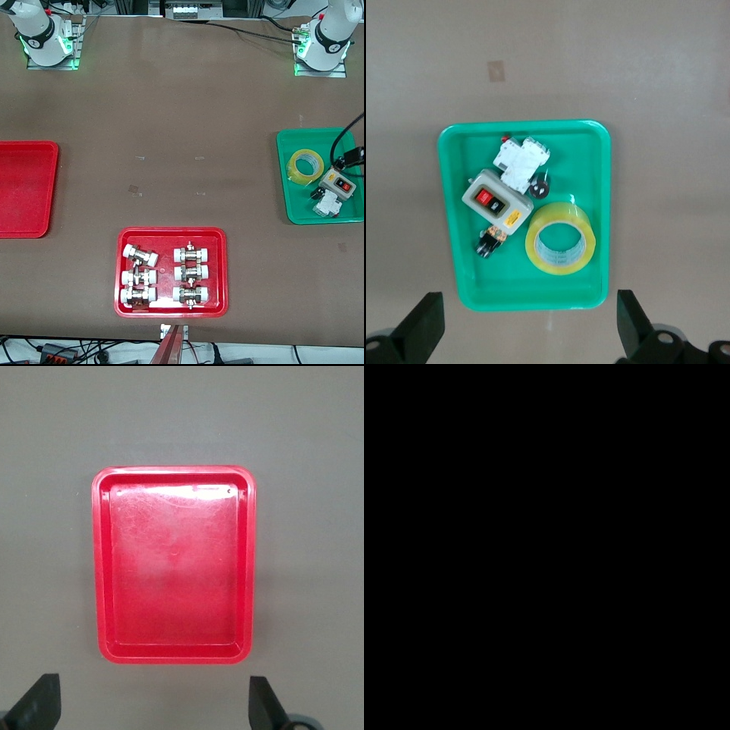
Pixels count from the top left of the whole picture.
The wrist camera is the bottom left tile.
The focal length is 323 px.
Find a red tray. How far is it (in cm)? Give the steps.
Location: (173, 564)
Edge pixels: (174, 466), (174, 664)
Apparent size = 664 - 466 = 198 px
Physical size ≈ 33.0 cm
Depth = focal length * physical size / apparent size = 323 * 33.0 / 198 = 53.8 cm
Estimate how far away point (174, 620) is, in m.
0.575
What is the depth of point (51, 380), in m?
0.523
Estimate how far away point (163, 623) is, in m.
0.576
